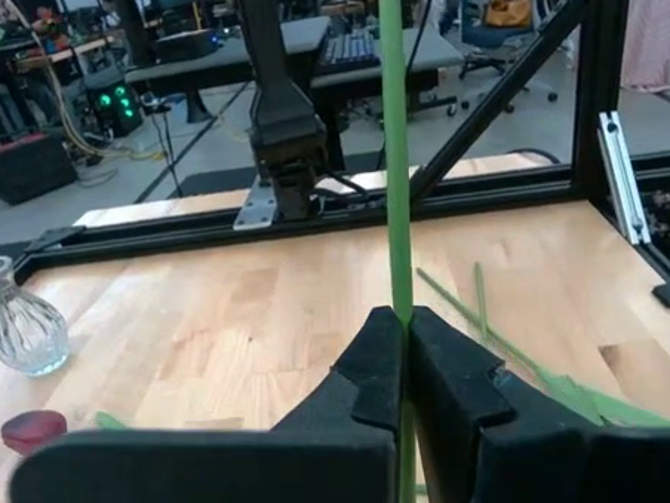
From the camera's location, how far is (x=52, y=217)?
3191 millimetres

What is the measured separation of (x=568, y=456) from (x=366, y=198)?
0.595 meters

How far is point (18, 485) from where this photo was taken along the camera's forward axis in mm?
36

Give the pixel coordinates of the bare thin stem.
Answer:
(400, 303)

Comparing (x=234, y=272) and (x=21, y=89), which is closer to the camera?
(x=234, y=272)

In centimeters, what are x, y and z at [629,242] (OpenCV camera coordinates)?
(30.5, -0.9, 48.3)

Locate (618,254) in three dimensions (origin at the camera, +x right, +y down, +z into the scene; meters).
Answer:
(0.285, 0.003, 0.469)

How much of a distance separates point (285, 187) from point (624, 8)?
0.411 meters

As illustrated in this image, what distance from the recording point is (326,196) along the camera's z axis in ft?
2.055

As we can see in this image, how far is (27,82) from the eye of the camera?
13.085 ft

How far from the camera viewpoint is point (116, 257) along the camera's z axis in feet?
2.122

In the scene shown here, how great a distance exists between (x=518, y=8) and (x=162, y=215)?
3.454m

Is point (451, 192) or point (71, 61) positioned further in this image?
point (71, 61)

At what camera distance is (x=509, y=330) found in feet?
1.329

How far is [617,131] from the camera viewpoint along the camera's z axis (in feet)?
1.688

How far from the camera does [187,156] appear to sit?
382.9cm

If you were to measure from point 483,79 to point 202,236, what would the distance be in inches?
152.03

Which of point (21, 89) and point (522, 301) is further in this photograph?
point (21, 89)
